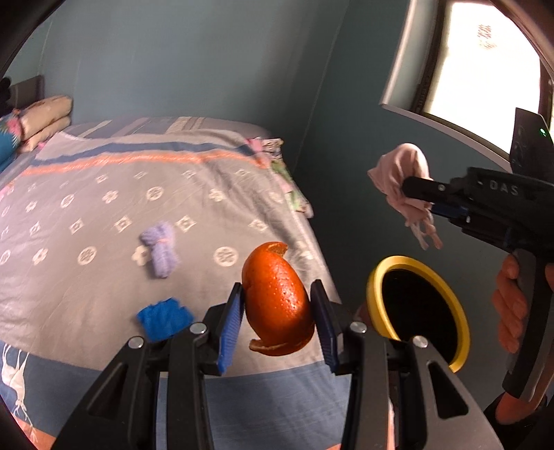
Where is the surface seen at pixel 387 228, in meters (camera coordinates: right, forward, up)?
(0.418, 0.729, 0.027)

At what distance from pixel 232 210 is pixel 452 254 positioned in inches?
24.00

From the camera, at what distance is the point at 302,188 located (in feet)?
5.240

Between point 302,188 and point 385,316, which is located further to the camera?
point 302,188

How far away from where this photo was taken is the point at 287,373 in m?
0.241

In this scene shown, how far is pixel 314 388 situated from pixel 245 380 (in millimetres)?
92

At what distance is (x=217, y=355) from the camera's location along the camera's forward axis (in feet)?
0.221

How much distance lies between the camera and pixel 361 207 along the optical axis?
2.944 ft

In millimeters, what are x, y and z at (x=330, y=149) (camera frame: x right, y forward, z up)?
(321, 1194, 526)

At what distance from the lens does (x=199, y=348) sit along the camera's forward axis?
7.0 cm

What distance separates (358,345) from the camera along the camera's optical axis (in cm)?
7.0

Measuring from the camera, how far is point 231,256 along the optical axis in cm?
39.2

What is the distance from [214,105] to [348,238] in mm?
1298

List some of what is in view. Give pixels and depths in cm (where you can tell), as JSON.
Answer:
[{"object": "window", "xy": [485, 62]}, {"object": "orange peel", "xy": [275, 298], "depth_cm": 10.1}, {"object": "blue wad", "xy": [163, 318], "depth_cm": 23.4}, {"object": "yellow-rimmed bin", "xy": [376, 294], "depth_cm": 29.9}]

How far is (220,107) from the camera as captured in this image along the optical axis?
4.349 ft

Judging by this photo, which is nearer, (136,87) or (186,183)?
(186,183)

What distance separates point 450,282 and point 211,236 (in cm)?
63.7

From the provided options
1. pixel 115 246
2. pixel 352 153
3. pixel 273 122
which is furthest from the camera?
pixel 273 122
